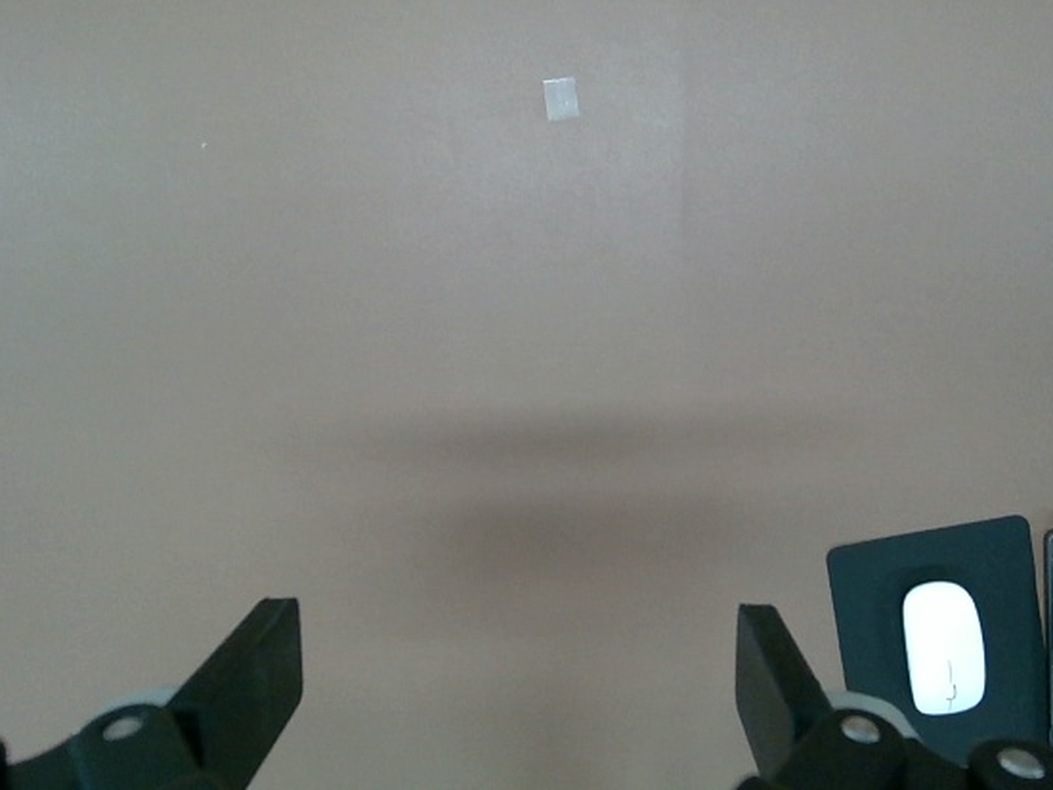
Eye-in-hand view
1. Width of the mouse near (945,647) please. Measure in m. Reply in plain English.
The real-world width of the mouse near (945,647) is close to 0.058 m.
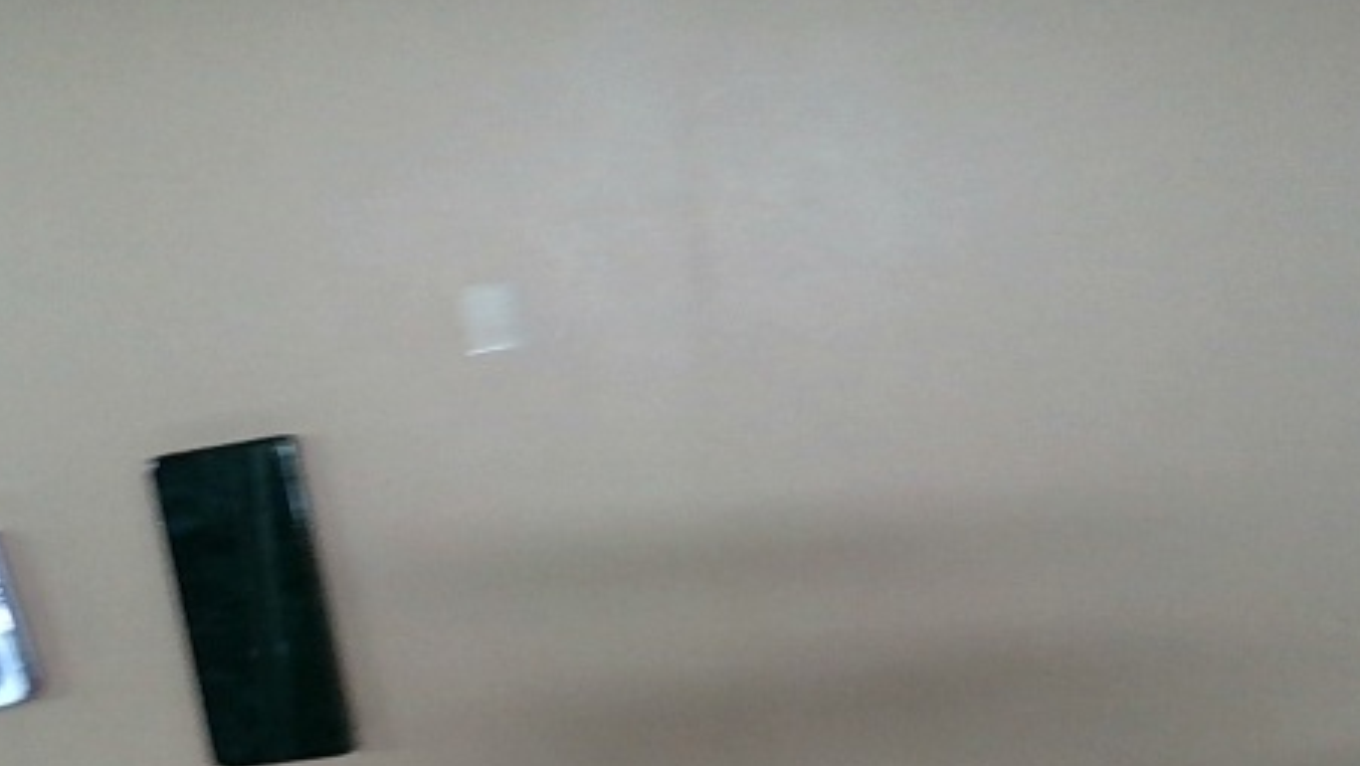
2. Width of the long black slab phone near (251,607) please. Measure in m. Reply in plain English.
The real-world width of the long black slab phone near (251,607) is close to 0.072 m.
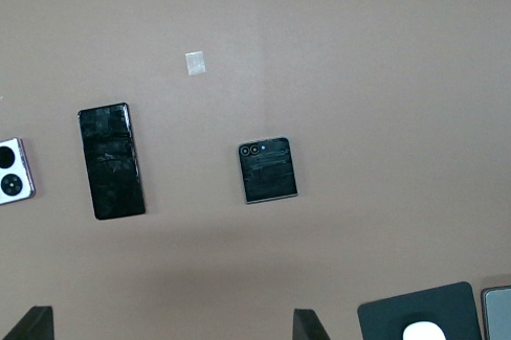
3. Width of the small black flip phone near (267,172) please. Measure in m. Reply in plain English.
The real-world width of the small black flip phone near (267,172) is close to 0.068 m.
